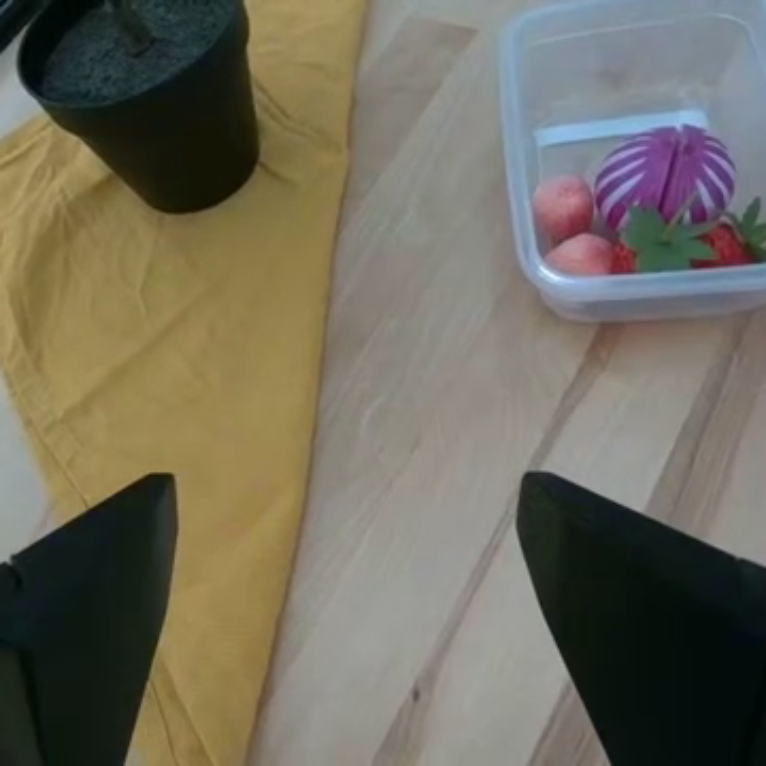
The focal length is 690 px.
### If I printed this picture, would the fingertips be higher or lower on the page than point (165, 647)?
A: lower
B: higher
B

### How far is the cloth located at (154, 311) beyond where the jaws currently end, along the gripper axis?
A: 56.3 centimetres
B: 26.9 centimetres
B

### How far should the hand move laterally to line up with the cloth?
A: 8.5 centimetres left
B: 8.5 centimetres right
A

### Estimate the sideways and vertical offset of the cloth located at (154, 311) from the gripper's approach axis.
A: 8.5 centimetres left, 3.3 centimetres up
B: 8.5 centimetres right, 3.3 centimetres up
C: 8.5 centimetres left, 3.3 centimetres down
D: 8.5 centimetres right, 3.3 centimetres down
C

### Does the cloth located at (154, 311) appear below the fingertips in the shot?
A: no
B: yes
A

